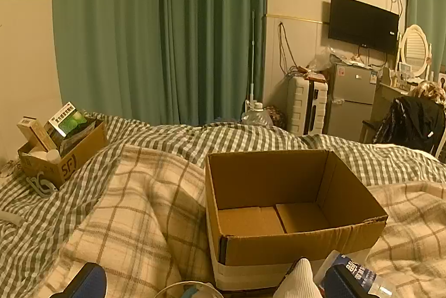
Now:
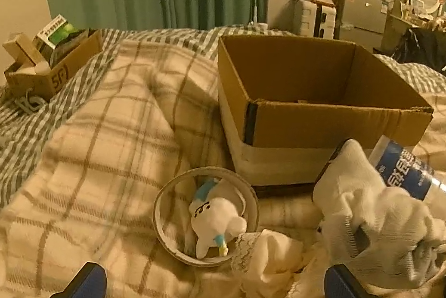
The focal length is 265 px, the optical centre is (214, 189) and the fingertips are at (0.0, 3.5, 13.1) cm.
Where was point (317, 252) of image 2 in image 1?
out of view
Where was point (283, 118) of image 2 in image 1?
[249, 246]
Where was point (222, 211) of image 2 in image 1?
out of view
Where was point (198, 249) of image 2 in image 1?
out of view
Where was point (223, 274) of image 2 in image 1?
out of view
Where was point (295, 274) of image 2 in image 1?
out of view
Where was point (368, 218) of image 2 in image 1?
out of view
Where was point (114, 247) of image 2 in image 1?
out of view
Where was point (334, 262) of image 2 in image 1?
out of view
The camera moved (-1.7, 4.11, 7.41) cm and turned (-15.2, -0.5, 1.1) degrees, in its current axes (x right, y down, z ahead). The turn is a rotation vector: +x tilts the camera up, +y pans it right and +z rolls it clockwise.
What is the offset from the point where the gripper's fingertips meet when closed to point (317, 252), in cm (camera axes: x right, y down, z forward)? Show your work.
Same point in image 1: out of view, so can't triangulate
Depth by eye ≈ 16.3 cm
Right of the camera ≈ 6.8 cm
Down from the camera ≈ 4.1 cm
From the fingertips = (right, down, depth) - fingertips = (6.8, 4.1, 16.3) - (0.0, 3.5, 13.1) = (6.8, 0.6, 3.2) cm
Would closing now pinch that exact spot? no
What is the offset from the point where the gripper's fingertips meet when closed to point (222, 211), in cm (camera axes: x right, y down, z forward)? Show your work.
Same point in image 1: out of view, so can't triangulate
Depth by eye ≈ 21.3 cm
Right of the camera = (x - centre x) * depth / focal length = (222 - 214) * 21.3 / 265 = 0.6 cm
Down from the camera = (y - centre y) * depth / focal length = (211 - 189) * 21.3 / 265 = 1.8 cm
From the fingertips = (right, down, depth) - fingertips = (0.6, 1.8, 21.3) - (0.0, 3.5, 13.1) = (0.6, -1.7, 8.2) cm
Would closing now pinch that exact spot? no
